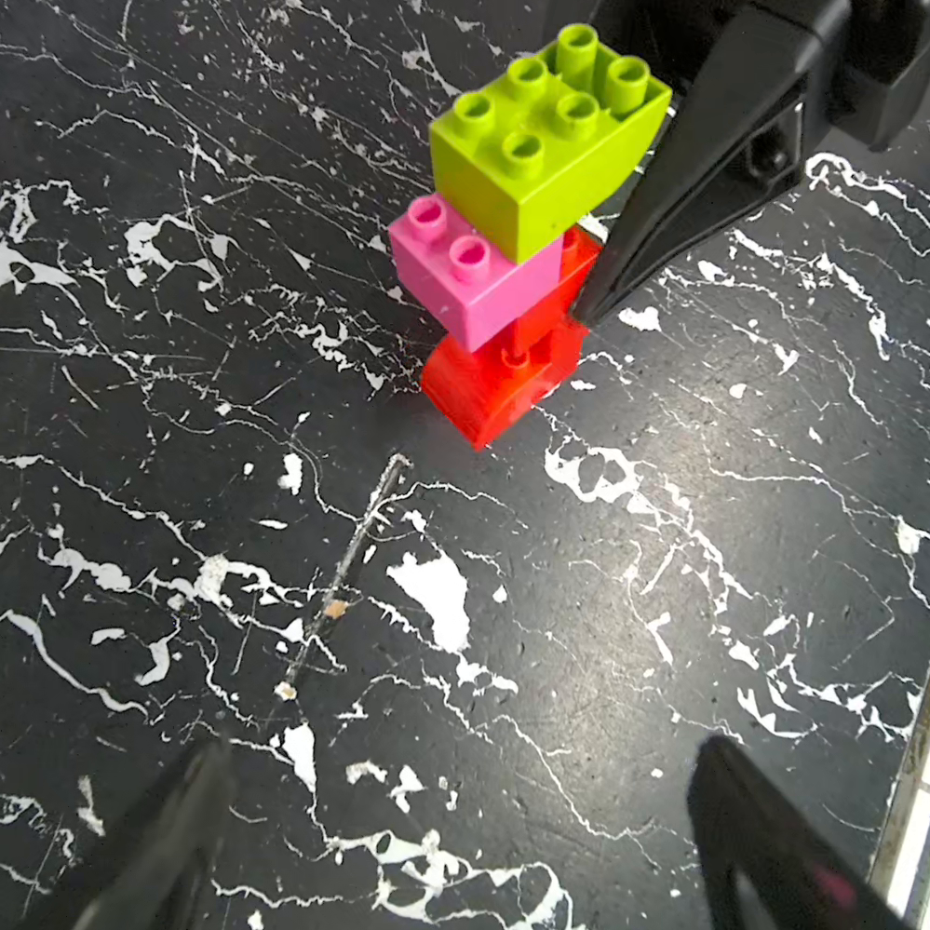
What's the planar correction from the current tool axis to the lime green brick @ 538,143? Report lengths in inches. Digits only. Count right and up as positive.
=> [0.6, 3.1]
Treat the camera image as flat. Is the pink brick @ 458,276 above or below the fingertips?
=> above
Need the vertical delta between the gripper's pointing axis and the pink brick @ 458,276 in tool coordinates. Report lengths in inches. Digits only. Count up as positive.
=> 2.1
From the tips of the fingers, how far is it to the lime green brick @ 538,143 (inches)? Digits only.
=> 4.3
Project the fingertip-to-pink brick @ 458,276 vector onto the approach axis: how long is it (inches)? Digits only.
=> 2.9
